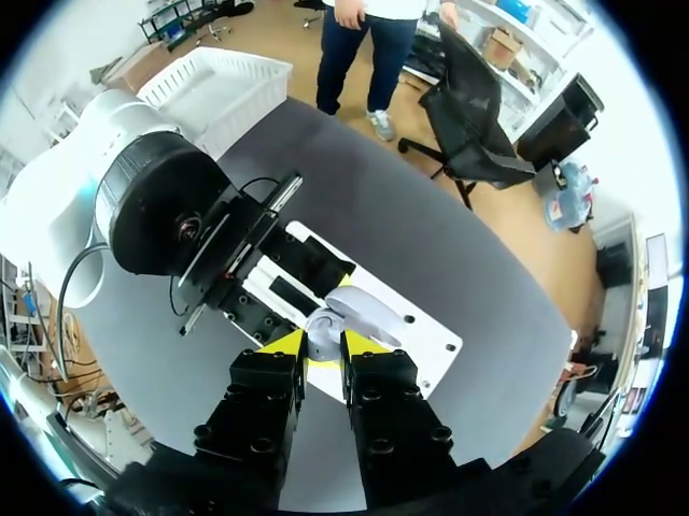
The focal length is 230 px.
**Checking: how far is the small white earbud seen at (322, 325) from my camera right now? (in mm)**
110 mm

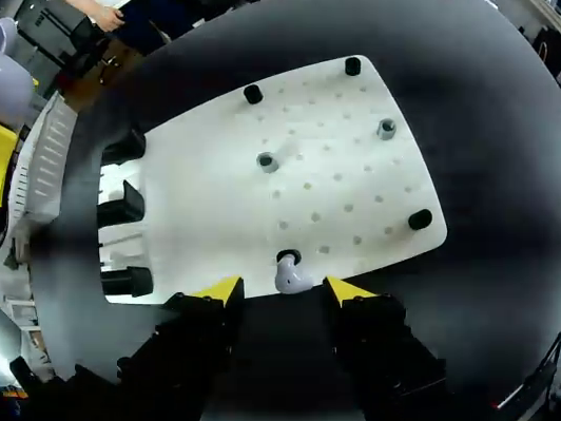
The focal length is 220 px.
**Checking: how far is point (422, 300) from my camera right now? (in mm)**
113 mm

